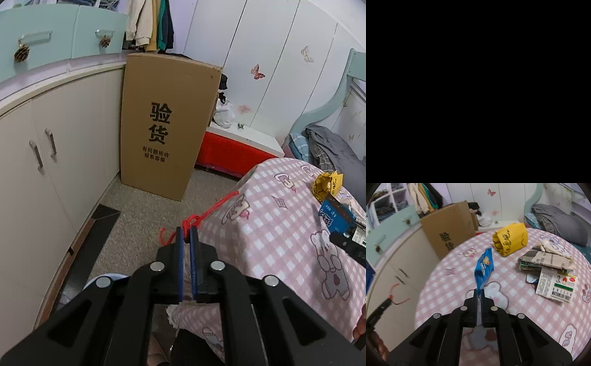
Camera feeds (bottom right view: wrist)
> What's farther from the viewpoint: the crumpled yellow bag at x=510, y=240 or the pink checked tablecloth at x=527, y=306? Use a full sentence.
In this photo, of the crumpled yellow bag at x=510, y=240 and the pink checked tablecloth at x=527, y=306, the more distant one is the crumpled yellow bag.
> Which is at less depth: the spot at x=415, y=240 or the folded newspaper at x=547, y=258? Use a full sentence.
Of the spot at x=415, y=240 and the folded newspaper at x=547, y=258, the lower depth value goes to the folded newspaper at x=547, y=258.
> Can you measure the spot at x=467, y=285 to the blue snack wrapper at x=485, y=266 in centimetres? Use a full sentence.
As the crow flies, the spot at x=467, y=285 to the blue snack wrapper at x=485, y=266 is 5 cm.
> What's the depth of the blue snack wrapper at x=485, y=266 in this frame in centimetres? Use a full sentence.
The blue snack wrapper at x=485, y=266 is at a depth of 15 cm.
> How far is the spot at x=534, y=204 from where the picture was taken in centimetres? Use a full sentence.
The spot at x=534, y=204 lies at roughly 82 cm from the camera.
> Work out how far the spot at x=412, y=240 is from the camera's viewpoint. Answer in centimetres. Use a full sentence.
The camera is separated from the spot at x=412, y=240 by 59 cm.
> Work out how far the spot at x=466, y=337 is from the camera's viewpoint. Answer in centimetres. Use a full sentence.
In this image, the depth of the spot at x=466, y=337 is roughly 10 cm.
